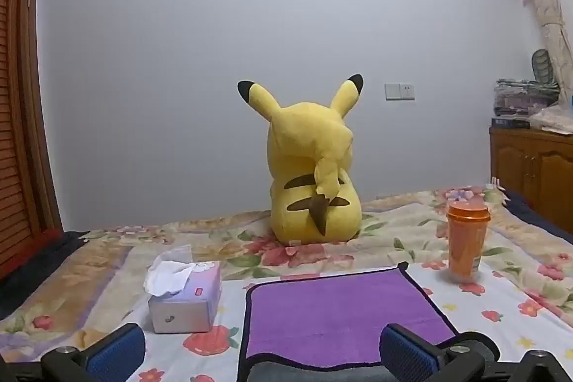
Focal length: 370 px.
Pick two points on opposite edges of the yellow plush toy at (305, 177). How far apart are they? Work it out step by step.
Physical span ≈ 35.0 cm
Edge pixels: (301, 102), (309, 242)
Span in pixels = sqrt((309 - 301)^2 + (242 - 102)^2) = 140 px
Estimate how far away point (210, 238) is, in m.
1.04
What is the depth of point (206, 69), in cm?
170.3
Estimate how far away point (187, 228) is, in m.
1.13
